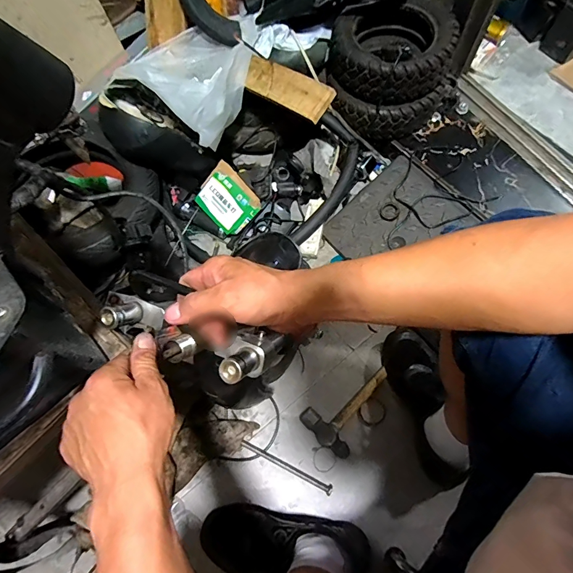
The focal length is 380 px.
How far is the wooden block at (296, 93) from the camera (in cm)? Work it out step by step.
Edges: (249, 66), (329, 107)
Physical size ≈ 18.1 cm
Apparent size = sqrt((329 - 249)^2 + (107 - 66)^2) = 90 px
Distance from the camera = focal length * physical size / apparent size = 380 * 18.1 / 90 = 76.4 cm
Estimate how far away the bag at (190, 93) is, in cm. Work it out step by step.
Edges: (116, 69), (226, 128)
Physical size ≈ 26.3 cm
Apparent size = sqrt((226 - 116)^2 + (128 - 69)^2) = 125 px
Distance from the camera = focal length * physical size / apparent size = 380 * 26.3 / 125 = 80.0 cm
